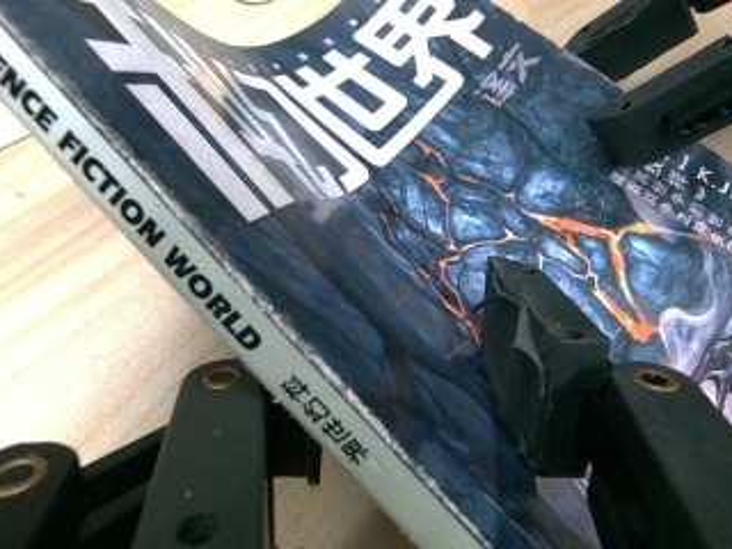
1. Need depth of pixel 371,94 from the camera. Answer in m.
0.149 m
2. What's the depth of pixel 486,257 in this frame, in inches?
4.7 in
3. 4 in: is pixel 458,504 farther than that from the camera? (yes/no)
no
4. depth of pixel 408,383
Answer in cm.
7.3 cm
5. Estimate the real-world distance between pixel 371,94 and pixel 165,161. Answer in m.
0.100 m
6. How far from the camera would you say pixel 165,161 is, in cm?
6.2 cm
